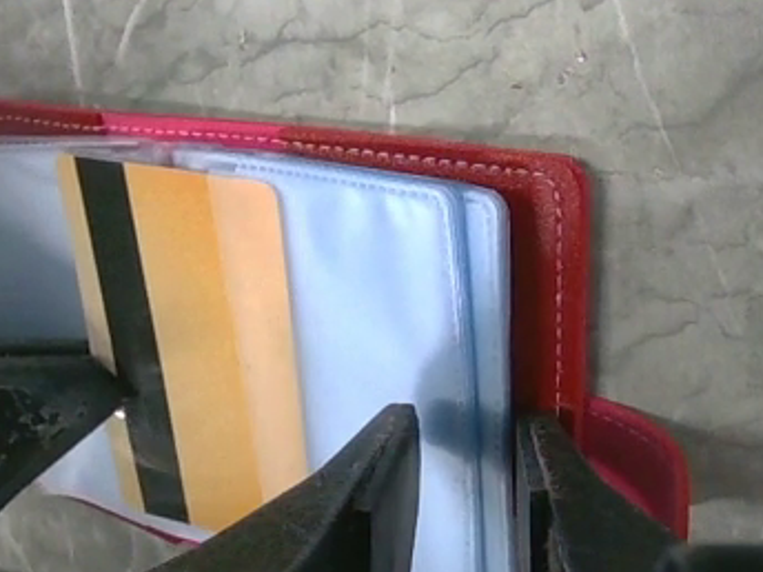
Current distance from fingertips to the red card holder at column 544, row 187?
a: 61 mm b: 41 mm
b
